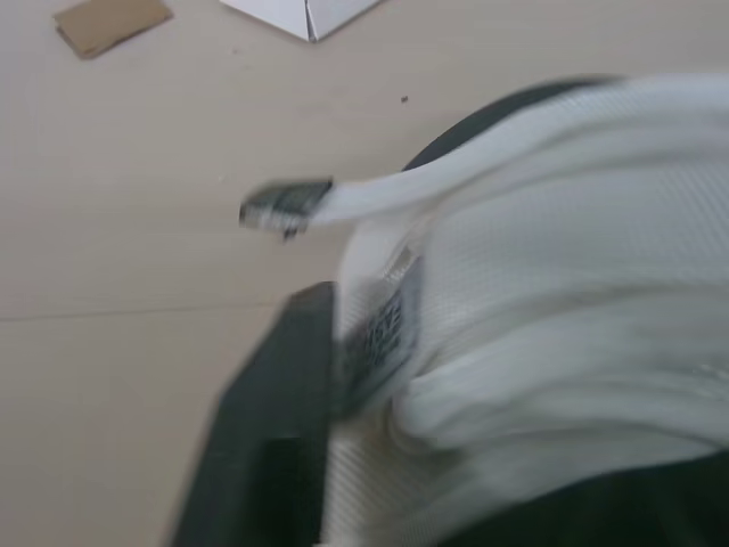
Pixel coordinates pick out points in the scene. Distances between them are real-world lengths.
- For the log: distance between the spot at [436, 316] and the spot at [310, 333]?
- approx. 21 mm
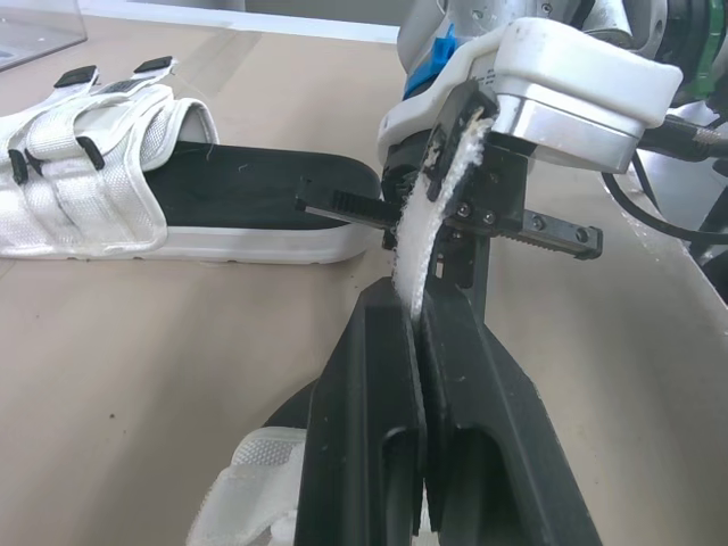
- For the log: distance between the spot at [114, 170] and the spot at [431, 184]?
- approx. 187 mm
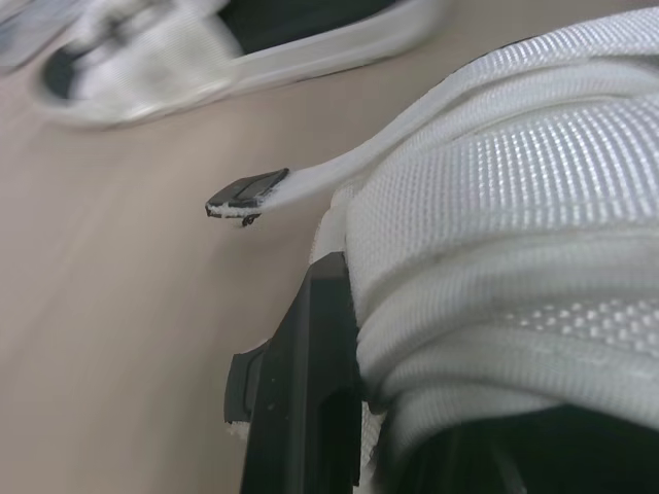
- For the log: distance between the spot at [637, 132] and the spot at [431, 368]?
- approx. 45 mm
